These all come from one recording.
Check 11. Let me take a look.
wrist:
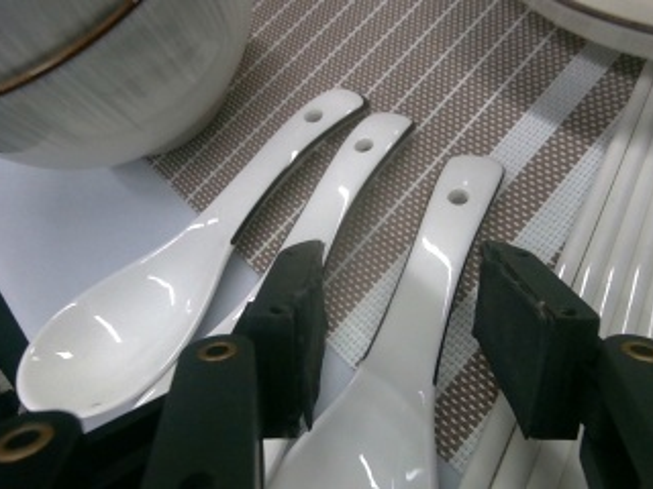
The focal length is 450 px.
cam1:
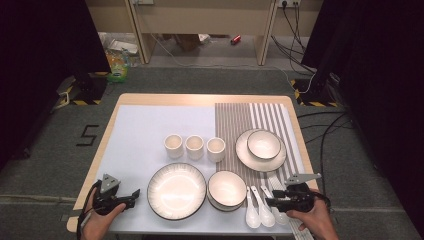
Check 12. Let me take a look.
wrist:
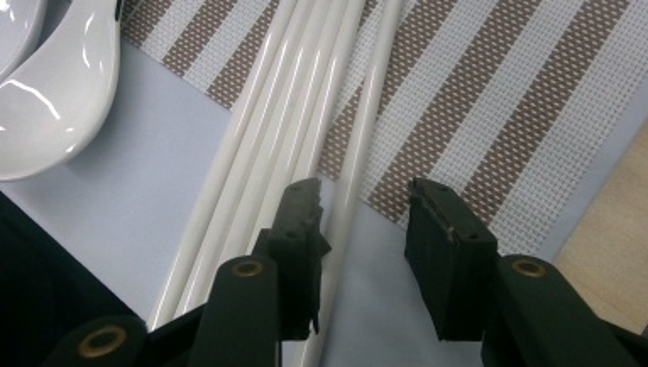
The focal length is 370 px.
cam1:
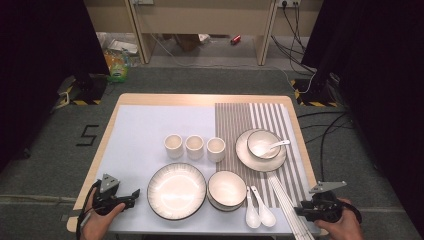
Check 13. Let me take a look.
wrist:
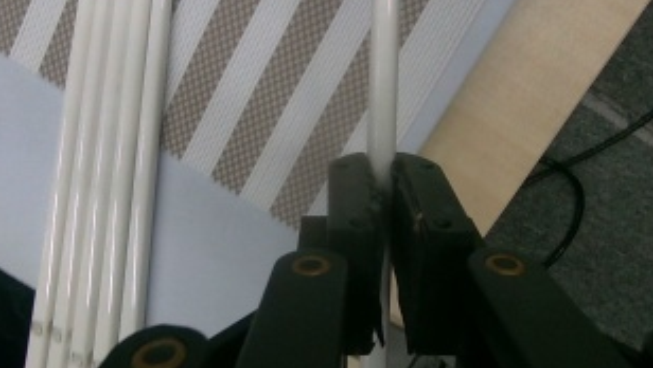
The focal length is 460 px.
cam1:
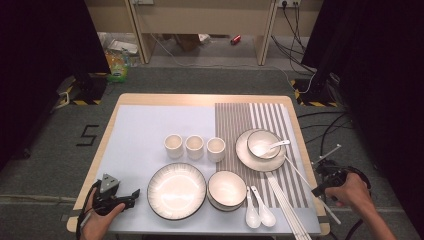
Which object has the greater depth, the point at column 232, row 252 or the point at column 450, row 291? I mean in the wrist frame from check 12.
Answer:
The point at column 232, row 252
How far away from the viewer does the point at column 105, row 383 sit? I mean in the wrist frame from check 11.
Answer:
0.127 m
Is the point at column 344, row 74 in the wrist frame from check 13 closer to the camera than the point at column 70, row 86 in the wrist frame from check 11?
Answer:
No
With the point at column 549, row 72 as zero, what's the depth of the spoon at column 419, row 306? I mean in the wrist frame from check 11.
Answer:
-0.027 m
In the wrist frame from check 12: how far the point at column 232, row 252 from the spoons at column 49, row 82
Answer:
0.088 m
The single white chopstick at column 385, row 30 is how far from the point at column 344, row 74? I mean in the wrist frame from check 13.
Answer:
0.057 m
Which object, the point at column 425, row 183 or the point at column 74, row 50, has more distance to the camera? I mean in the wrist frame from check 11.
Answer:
The point at column 425, row 183
